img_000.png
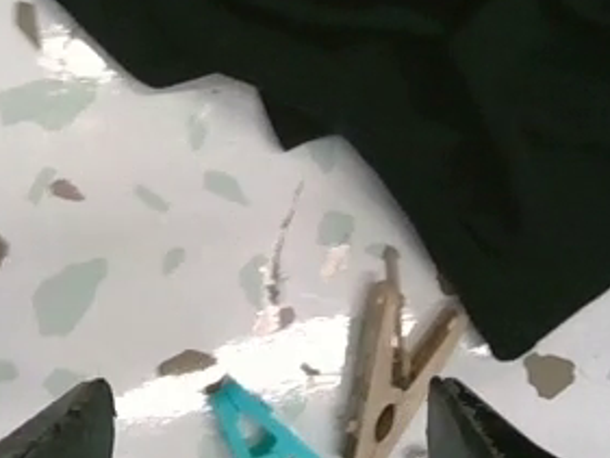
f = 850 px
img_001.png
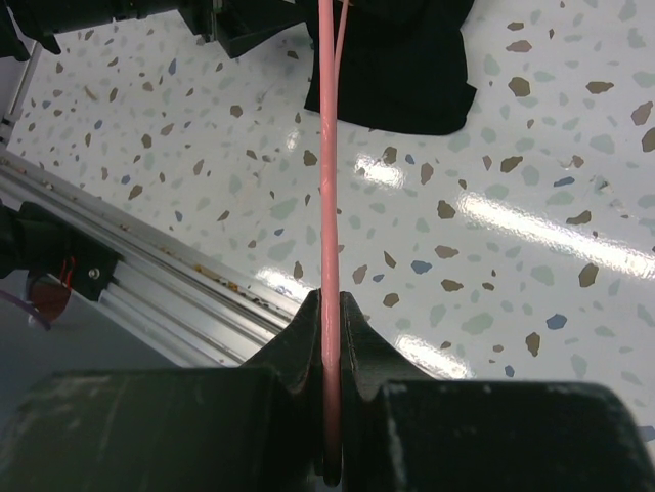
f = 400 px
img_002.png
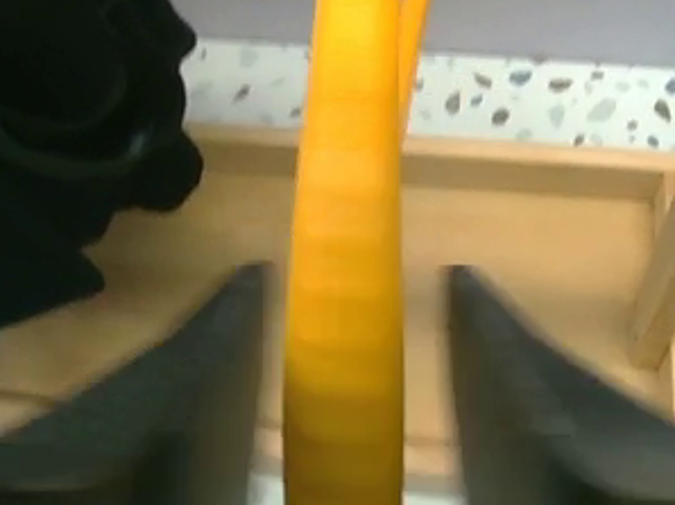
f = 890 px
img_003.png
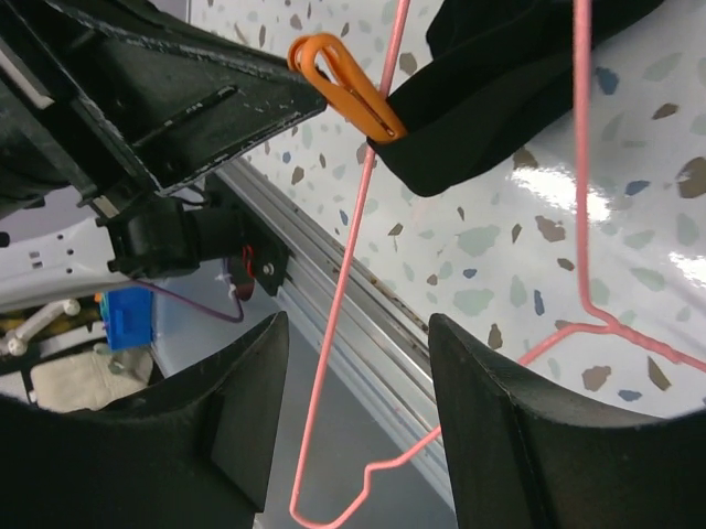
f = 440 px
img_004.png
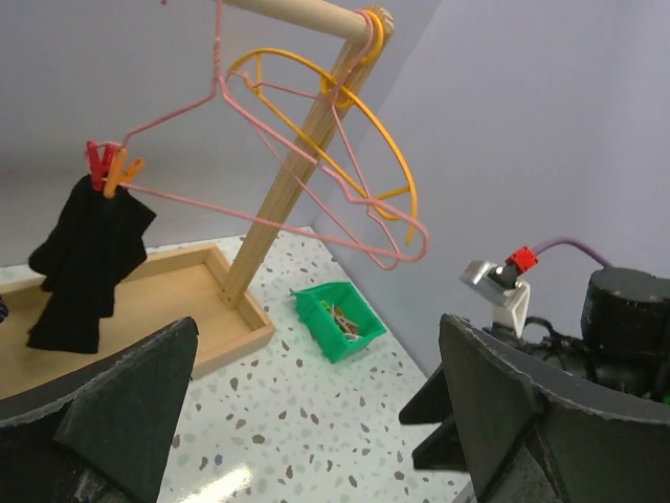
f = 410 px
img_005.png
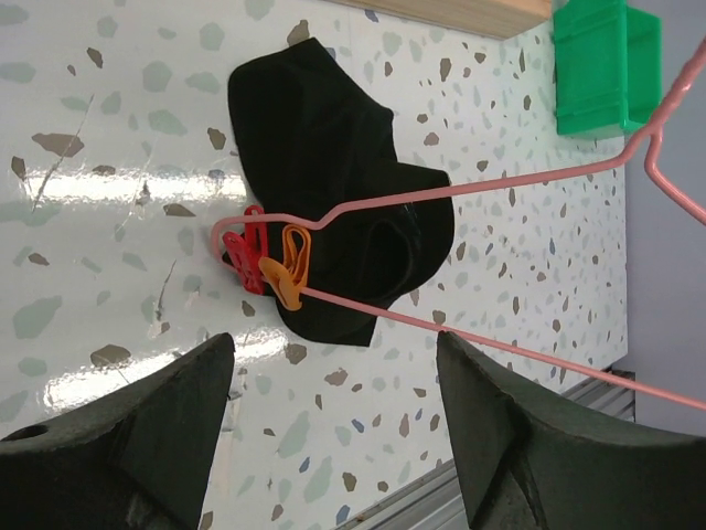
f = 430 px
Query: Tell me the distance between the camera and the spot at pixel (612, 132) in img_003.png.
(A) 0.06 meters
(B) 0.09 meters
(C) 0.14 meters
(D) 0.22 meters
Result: D
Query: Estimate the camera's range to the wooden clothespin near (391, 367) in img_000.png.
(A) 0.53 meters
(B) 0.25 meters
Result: B
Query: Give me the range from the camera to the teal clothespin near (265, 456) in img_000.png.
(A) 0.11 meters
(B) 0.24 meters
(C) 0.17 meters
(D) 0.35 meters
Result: B
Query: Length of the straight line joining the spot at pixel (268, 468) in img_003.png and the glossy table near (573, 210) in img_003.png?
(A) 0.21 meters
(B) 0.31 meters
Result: A
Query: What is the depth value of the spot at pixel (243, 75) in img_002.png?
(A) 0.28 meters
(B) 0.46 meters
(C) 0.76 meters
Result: C
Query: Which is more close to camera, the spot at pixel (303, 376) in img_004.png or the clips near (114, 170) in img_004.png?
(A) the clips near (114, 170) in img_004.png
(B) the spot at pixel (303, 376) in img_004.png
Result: A
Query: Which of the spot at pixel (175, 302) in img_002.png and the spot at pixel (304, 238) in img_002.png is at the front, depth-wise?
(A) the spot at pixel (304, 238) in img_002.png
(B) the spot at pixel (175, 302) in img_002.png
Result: A
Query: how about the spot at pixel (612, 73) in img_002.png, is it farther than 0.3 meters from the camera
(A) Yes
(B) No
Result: A
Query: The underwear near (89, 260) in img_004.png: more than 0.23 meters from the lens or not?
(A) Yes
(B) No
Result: A
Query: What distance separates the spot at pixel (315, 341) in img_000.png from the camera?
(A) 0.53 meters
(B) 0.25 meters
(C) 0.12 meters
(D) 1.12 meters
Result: B
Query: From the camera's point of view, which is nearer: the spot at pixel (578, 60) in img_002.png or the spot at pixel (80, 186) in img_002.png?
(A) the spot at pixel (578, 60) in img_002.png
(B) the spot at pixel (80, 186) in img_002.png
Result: B
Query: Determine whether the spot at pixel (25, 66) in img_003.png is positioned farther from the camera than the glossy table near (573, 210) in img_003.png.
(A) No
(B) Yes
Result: A
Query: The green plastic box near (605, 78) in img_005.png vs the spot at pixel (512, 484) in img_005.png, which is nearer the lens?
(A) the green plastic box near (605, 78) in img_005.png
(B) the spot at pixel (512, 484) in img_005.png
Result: B
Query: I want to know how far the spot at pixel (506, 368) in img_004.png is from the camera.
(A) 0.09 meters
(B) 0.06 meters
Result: A
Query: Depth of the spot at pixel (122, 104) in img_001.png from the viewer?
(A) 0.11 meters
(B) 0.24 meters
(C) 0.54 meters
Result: C
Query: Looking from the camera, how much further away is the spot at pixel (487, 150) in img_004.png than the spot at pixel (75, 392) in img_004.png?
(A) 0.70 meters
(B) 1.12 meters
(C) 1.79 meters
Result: A
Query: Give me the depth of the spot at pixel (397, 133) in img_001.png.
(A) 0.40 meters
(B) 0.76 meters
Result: A
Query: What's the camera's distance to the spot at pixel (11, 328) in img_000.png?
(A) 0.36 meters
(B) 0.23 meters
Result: B
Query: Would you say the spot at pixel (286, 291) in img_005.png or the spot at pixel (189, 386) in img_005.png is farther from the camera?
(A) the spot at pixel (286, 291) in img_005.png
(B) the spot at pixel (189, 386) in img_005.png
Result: A
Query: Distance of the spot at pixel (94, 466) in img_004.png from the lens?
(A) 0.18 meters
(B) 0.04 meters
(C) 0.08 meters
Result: C
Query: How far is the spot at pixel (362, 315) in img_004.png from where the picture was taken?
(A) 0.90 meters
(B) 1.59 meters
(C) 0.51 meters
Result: A
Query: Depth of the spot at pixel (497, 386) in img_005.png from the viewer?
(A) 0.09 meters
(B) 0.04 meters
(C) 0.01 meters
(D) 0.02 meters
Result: A
